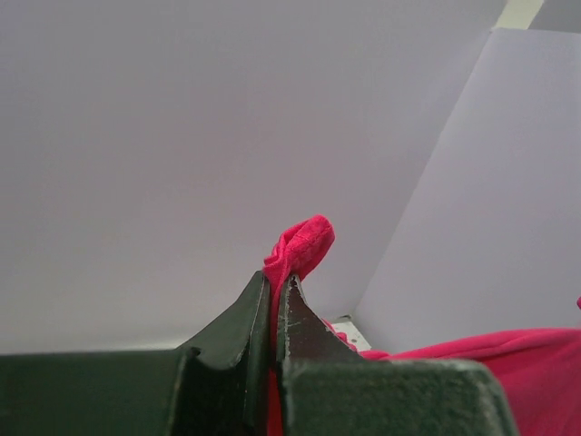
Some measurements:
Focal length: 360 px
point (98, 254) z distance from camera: 673 millimeters.
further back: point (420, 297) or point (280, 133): Point (420, 297).
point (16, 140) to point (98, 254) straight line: 241 millimeters.
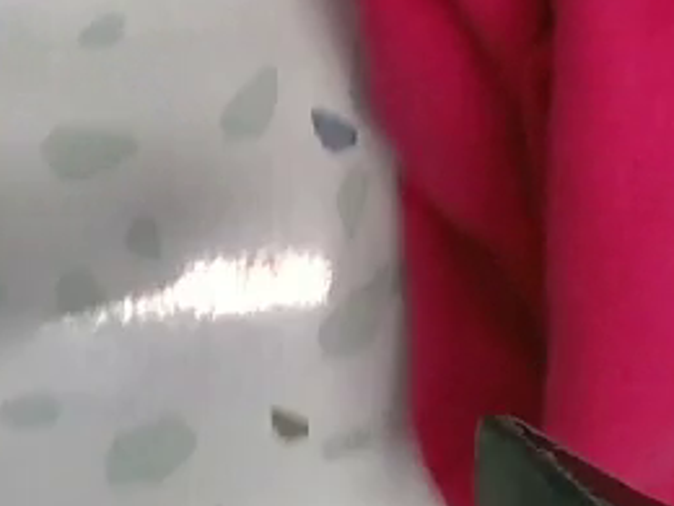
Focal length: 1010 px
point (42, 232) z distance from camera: 182 millimeters.
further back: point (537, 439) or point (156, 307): Point (156, 307).
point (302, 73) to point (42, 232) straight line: 57 millimeters.
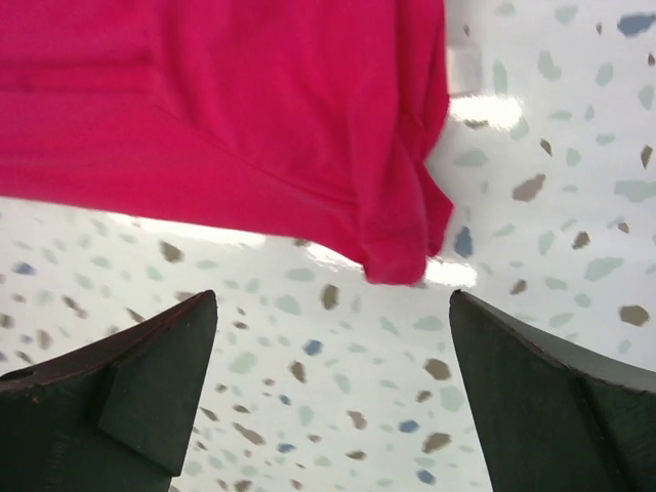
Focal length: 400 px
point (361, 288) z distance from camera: 294 millimeters.
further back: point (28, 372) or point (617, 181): Point (617, 181).
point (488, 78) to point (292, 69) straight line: 120 millimeters.
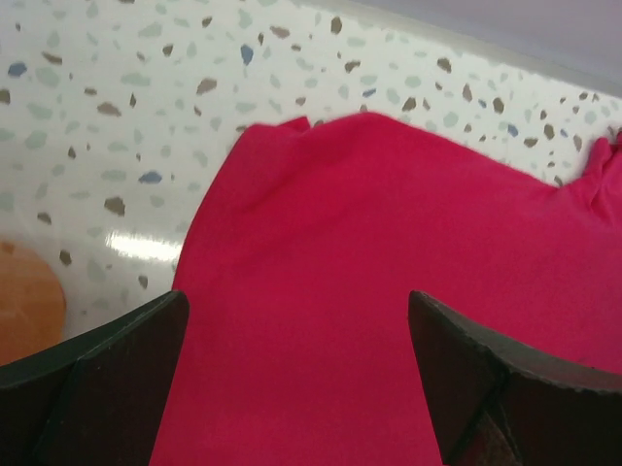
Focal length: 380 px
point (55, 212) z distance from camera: 318 millimeters.
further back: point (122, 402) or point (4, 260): Point (4, 260).
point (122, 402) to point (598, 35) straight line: 547 millimeters.
